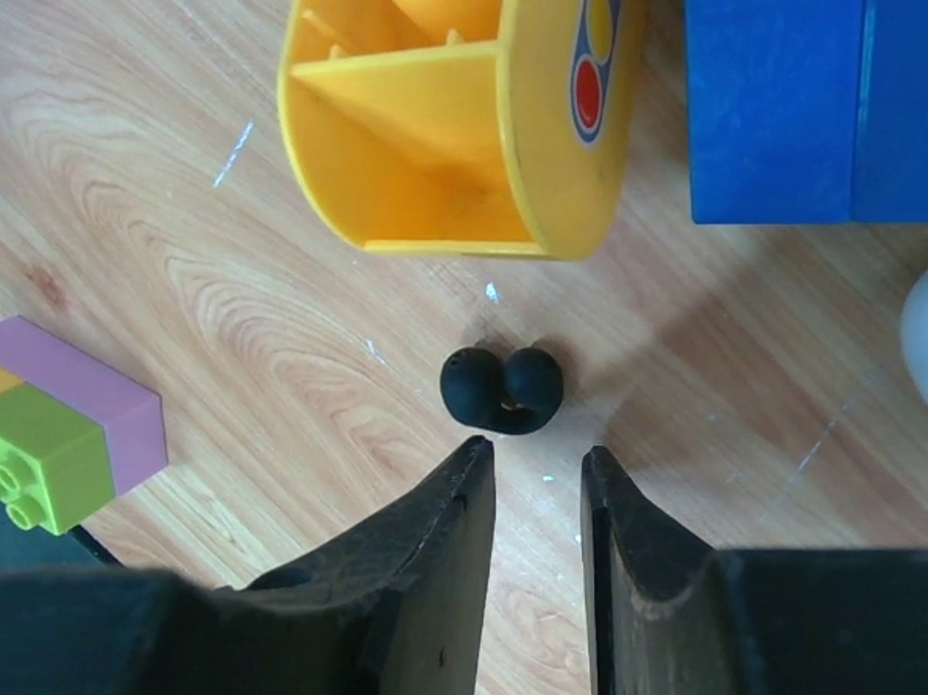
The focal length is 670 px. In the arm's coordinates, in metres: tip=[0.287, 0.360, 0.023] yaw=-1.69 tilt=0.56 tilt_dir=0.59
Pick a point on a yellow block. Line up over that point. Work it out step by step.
Yellow block: pixel (456, 102)
Going straight down, the gripper lands at: (548, 434)
Offset right in the image ≈ 0.011 m (as if seen from straight overhead; perspective puts the point's pixel left of the landing spot)
Offset up in the image ≈ 0.076 m
Image right, in the arm's axes = (cos(yaw), sin(yaw)) = (cos(-1.69), sin(-1.69)) = (-0.119, -0.993)
Image up, in the arm's axes = (-sin(yaw), cos(yaw)) = (0.993, -0.119)
Move = offset right * image right + offset up * image up = 0.011 * (-0.119, -0.993) + 0.076 * (0.993, -0.119) = (0.074, -0.020) m
Target = tip + move = (0.287, 0.360) + (0.074, -0.020) = (0.361, 0.340) m
Length of the move = sqrt(0.074^2 + (-0.020)^2) = 0.077 m
Already lined up (within 0.02 m)? 0.077 >= 0.02, so no
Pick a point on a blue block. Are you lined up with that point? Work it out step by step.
Blue block: pixel (774, 47)
Going straight down, the gripper lands at: (548, 434)
Offset right in the image ≈ 0.045 m
Offset up in the image ≈ 0.081 m
Image right, in the arm's axes = (cos(yaw), sin(yaw)) = (cos(-1.69), sin(-1.69)) = (-0.119, -0.993)
Image up, in the arm's axes = (-sin(yaw), cos(yaw)) = (0.993, -0.119)
Move = offset right * image right + offset up * image up = 0.045 * (-0.119, -0.993) + 0.081 * (0.993, -0.119) = (0.075, -0.054) m
Target = tip + move = (0.287, 0.360) + (0.075, -0.054) = (0.362, 0.306) m
Length of the move = sqrt(0.075^2 + (-0.054)^2) = 0.092 m
Lined up (within 0.02 m)? 0.092 >= 0.02, so no
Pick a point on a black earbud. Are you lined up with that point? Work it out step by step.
Black earbud: pixel (502, 398)
Going straight down, the gripper lands at: (548, 434)
Offset right in the image ≈ -0.009 m
Offset up in the image ≈ 0.010 m
Image right, in the arm's axes = (cos(yaw), sin(yaw)) = (cos(-1.69), sin(-1.69)) = (-0.119, -0.993)
Image up, in the arm's axes = (-sin(yaw), cos(yaw)) = (0.993, -0.119)
Move = offset right * image right + offset up * image up = -0.009 * (-0.119, -0.993) + 0.010 * (0.993, -0.119) = (0.011, 0.008) m
Target = tip + move = (0.287, 0.360) + (0.011, 0.008) = (0.298, 0.368) m
Length of the move = sqrt(0.011^2 + 0.008^2) = 0.014 m
Lined up (within 0.02 m)? 0.014 < 0.02, so yes
